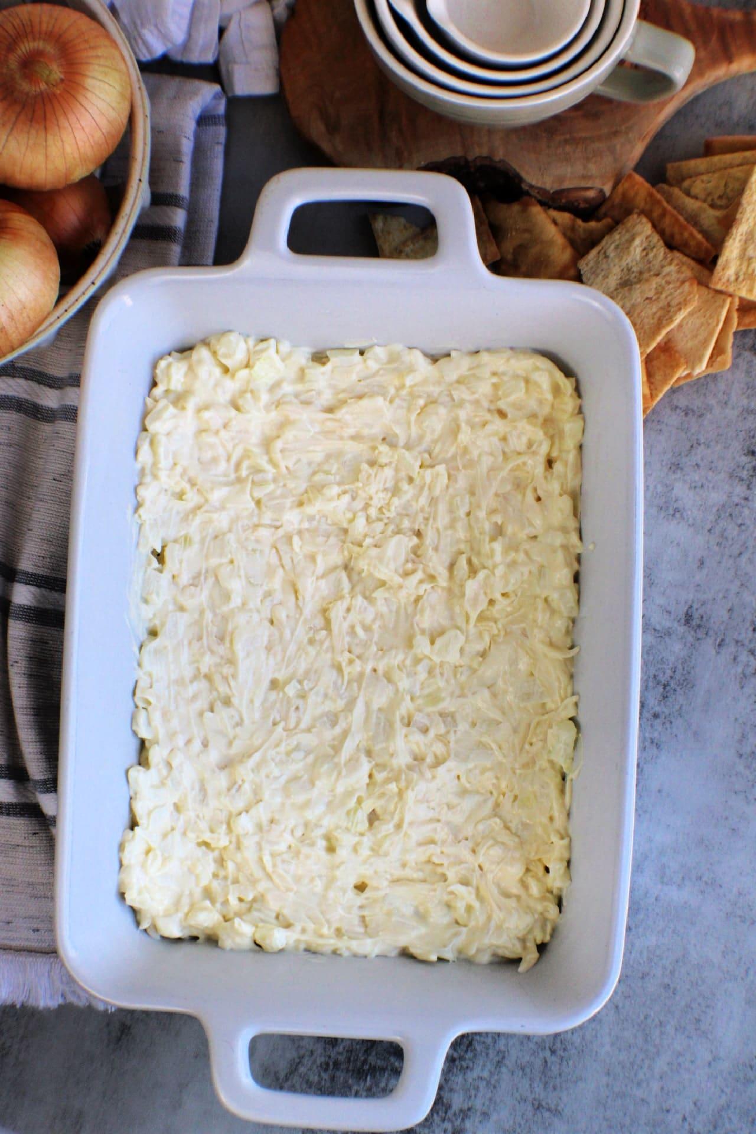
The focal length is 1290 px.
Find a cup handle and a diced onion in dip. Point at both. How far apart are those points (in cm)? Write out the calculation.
Cup handle: at (655, 65), depth ≈ 57.6 cm
Diced onion in dip: at (356, 651), depth ≈ 59.0 cm
Difference in the image plane ≈ 29.4 cm
Depth difference = 59.0 − 57.6 = 1.4 cm
Straight-line distance = √(difference in the image plane² + depth difference²) = √(29.4² + 1.4²) = 29.4 cm
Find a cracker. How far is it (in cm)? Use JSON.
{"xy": [641, 279], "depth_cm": 61.3}
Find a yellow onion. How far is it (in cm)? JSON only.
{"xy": [70, 218], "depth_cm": 59.3}
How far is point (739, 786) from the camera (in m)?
0.646
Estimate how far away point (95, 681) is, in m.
0.560
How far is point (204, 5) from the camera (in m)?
0.631
